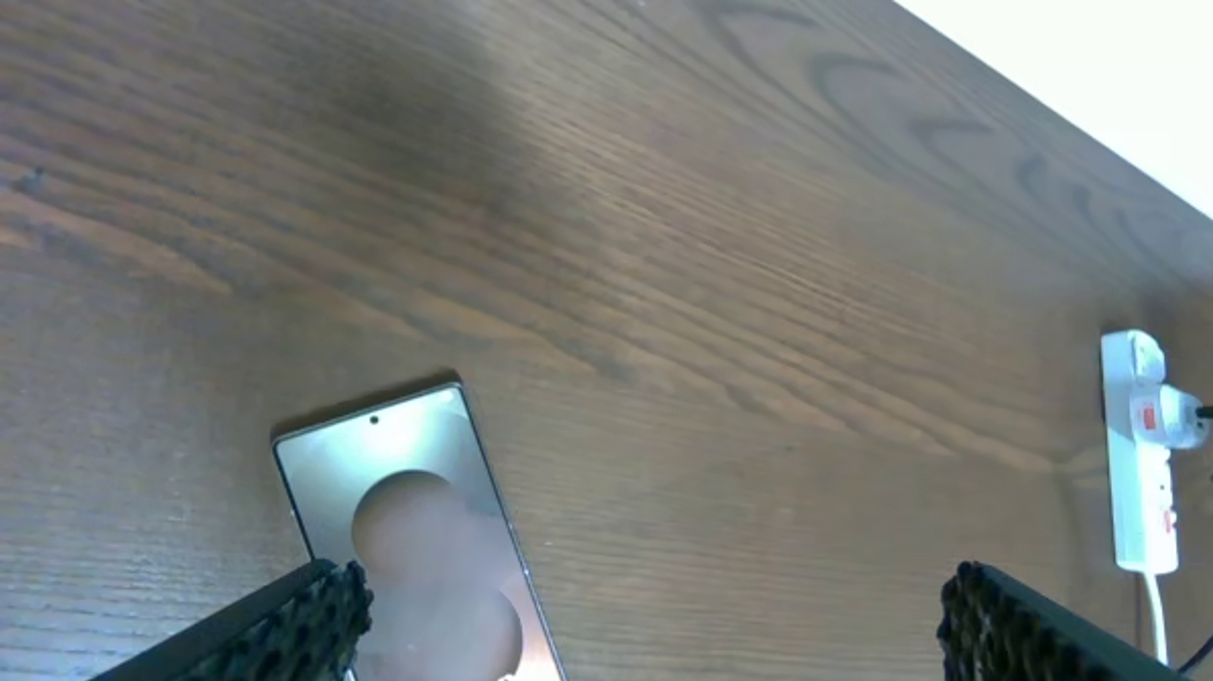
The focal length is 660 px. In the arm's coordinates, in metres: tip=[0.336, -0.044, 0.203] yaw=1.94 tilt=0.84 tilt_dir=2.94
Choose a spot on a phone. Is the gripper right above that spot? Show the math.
Phone: at (395, 497)
Going straight down, the gripper lands at: (390, 544)
Offset right in the image ≈ 0.000 m
Offset up in the image ≈ 0.019 m
Image right, in the arm's axes = (cos(yaw), sin(yaw)) = (cos(1.94), sin(1.94)) = (-0.361, 0.933)
Image up, in the arm's axes = (-sin(yaw), cos(yaw)) = (-0.933, -0.361)
Move = offset right × image right + offset up × image up = 0.000 × (-0.361, 0.933) + 0.019 × (-0.933, -0.361) = (-0.018, -0.007) m
Goal = tip + move = (0.336, -0.044) + (-0.018, -0.007) = (0.318, -0.051) m
Length of the move = √((-0.018)² + (-0.007)²) = 0.019 m
Lined up (within 0.02 m)? 0.019 < 0.02, so yes
